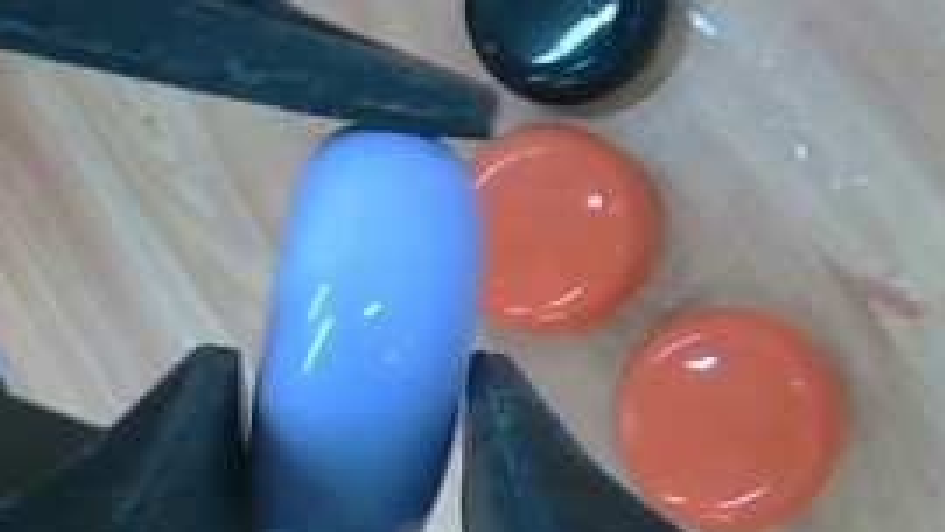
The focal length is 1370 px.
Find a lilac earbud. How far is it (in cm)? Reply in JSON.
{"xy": [369, 337], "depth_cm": 12.8}
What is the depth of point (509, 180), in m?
0.32
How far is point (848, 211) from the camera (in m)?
0.30
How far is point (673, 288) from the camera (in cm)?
31.7
